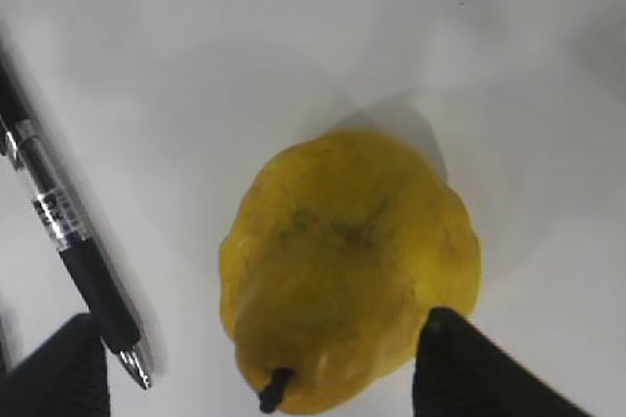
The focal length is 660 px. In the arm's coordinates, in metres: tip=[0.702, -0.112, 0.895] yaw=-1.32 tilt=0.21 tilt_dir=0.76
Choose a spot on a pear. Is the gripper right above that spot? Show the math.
Pear: at (347, 263)
Spot straight below the gripper: (266, 279)
Gap right in the image ~ 0.018 m
Gap up in the image ~ 0.003 m
Image right, in the arm's axes = (cos(yaw), sin(yaw)) = (cos(-1.32), sin(-1.32)) = (0.248, -0.969)
Image up, in the arm's axes = (-sin(yaw), cos(yaw)) = (0.969, 0.248)
Move = gap right * image right + gap up * image up = 0.018 * (0.248, -0.969) + 0.003 * (0.969, 0.248) = (0.007, -0.017) m
Target = tip + move = (0.702, -0.112) + (0.007, -0.017) = (0.709, -0.129) m
Distance to move = sqrt(0.007**2 + (-0.017)**2) = 0.018 m
Lined up (within 0.02 m)? 0.018 < 0.02, so yes
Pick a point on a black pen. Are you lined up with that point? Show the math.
Black pen: at (32, 184)
Spot straight below the gripper: (266, 279)
Gap right in the image ~ -0.081 m
Gap up in the image ~ 0.005 m
Image right, in the arm's axes = (cos(yaw), sin(yaw)) = (cos(-1.32), sin(-1.32)) = (0.248, -0.969)
Image up, in the arm's axes = (-sin(yaw), cos(yaw)) = (0.969, 0.248)
Move = gap right * image right + gap up * image up = -0.081 * (0.248, -0.969) + 0.005 * (0.969, 0.248) = (-0.015, 0.080) m
Target = tip + move = (0.702, -0.112) + (-0.015, 0.080) = (0.687, -0.032) m
Distance to move = sqrt((-0.015)**2 + 0.080**2) = 0.081 m
Lined up (within 0.02 m)? 0.081 >= 0.02, so no
